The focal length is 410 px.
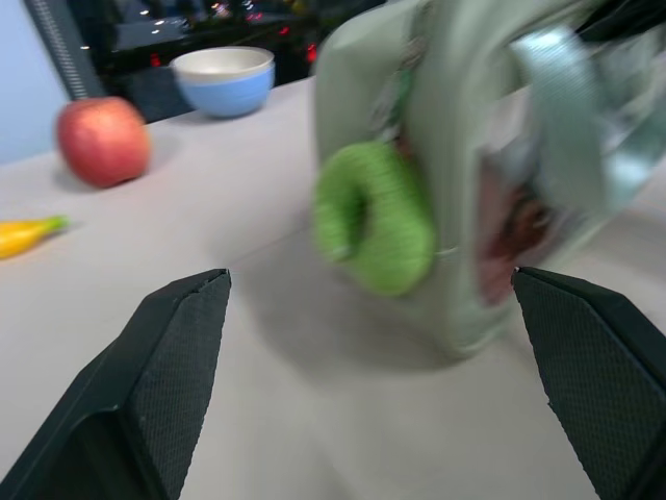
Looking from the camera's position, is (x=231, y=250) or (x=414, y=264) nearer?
(x=414, y=264)

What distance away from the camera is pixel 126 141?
0.40m

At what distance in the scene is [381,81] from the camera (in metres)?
0.15

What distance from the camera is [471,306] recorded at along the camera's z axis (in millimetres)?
182

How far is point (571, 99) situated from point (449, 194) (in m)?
0.06

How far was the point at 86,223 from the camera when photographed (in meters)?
0.37

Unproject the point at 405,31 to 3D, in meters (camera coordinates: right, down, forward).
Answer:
(0.024, -0.077, 0.140)

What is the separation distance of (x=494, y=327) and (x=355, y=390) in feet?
0.26

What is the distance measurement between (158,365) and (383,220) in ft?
0.33

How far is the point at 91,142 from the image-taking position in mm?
386

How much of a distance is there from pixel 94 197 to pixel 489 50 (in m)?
0.41

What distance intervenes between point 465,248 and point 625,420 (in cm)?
9.8

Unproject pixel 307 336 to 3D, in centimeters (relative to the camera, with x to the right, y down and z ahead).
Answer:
(-1.6, 4.8, 23.3)

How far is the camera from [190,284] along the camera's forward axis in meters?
0.08

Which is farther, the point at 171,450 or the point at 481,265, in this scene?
the point at 481,265

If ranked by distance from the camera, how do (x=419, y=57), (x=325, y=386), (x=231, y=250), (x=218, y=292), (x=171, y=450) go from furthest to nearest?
(x=231, y=250) → (x=325, y=386) → (x=419, y=57) → (x=218, y=292) → (x=171, y=450)

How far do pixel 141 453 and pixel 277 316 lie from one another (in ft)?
0.62

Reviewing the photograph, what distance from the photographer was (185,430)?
0.233 feet

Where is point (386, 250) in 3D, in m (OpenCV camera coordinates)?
(0.018, -0.001, 0.149)

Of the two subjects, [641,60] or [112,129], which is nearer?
[641,60]

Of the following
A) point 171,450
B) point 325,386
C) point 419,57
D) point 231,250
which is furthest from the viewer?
point 231,250

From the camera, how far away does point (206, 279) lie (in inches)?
3.50

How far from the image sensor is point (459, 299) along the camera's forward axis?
0.17 metres
